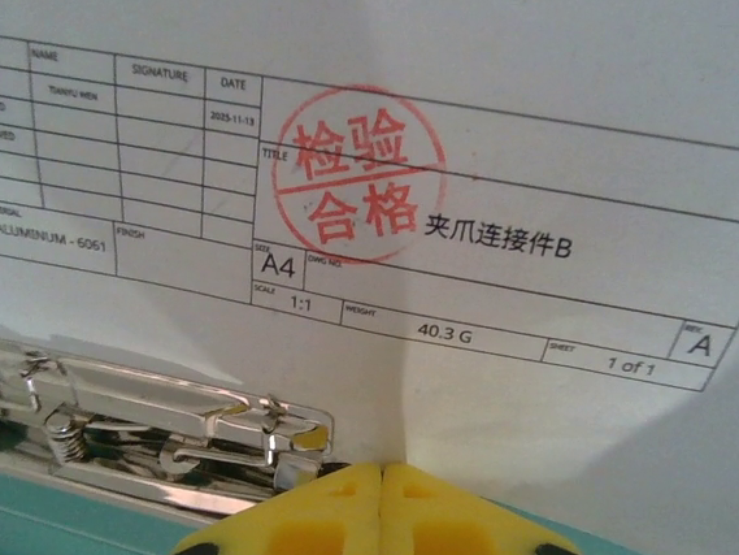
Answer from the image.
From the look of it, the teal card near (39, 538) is 10.9 cm from the camera.
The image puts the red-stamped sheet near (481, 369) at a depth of 7.8 cm.
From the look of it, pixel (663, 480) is 7.8 cm from the camera.
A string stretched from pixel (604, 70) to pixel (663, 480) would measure 6.2 cm.
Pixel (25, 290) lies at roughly 9.0 cm from the camera.
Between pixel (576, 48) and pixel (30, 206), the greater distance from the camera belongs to pixel (30, 206).
